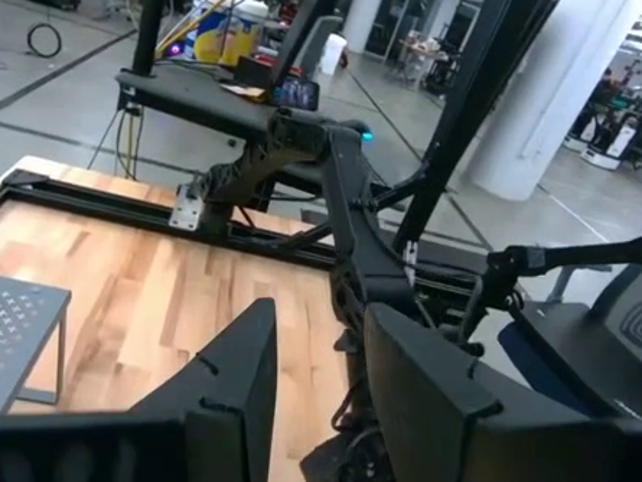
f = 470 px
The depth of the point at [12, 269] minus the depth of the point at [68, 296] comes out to 6.7 inches.
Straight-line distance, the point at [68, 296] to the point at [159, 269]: 10.7 inches.
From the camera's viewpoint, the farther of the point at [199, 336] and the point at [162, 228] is the point at [162, 228].
